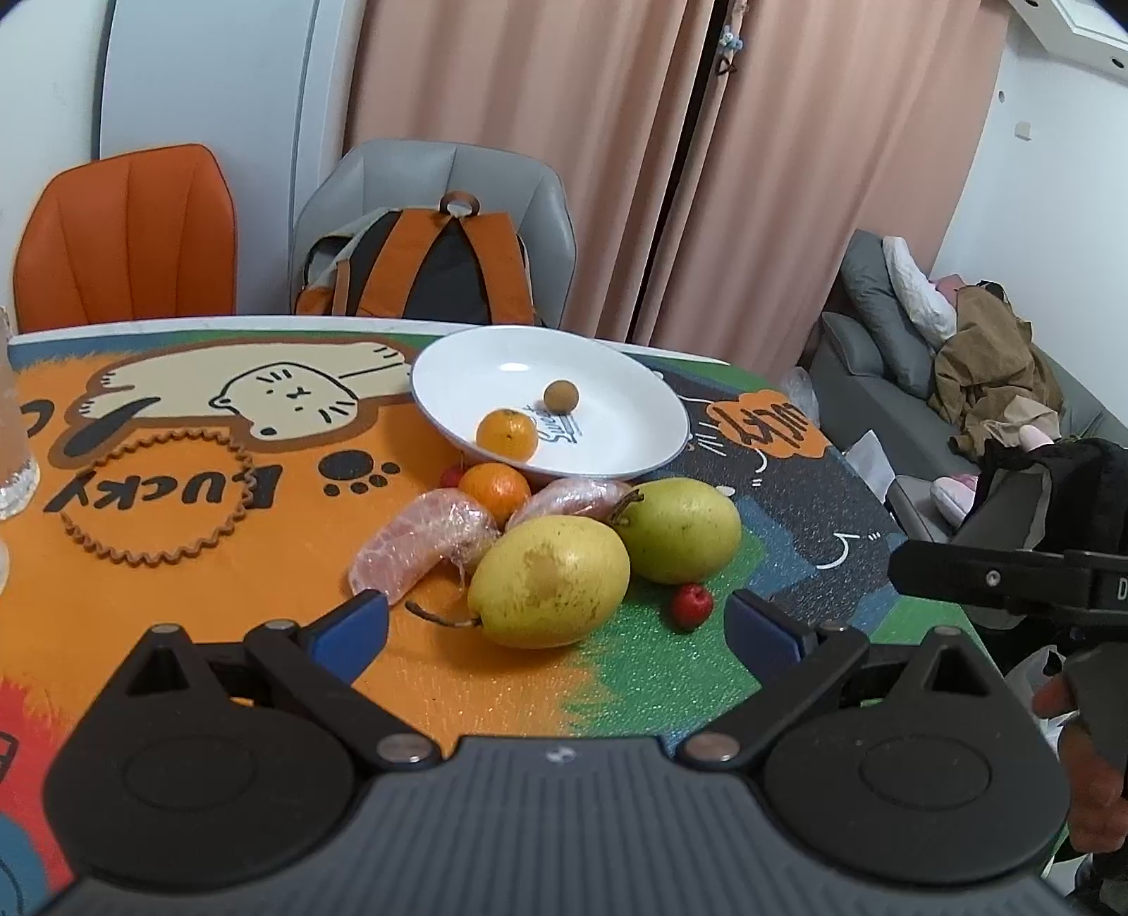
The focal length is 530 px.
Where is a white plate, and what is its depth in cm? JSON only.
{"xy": [628, 424], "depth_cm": 41.5}
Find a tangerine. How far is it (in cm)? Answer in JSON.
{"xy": [495, 485], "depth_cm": 28.3}
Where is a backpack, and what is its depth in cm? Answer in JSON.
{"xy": [428, 265], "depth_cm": 70.3}
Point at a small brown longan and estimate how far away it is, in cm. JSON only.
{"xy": [562, 395], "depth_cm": 40.2}
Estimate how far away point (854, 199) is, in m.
1.593
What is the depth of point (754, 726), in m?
0.063
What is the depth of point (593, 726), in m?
0.222
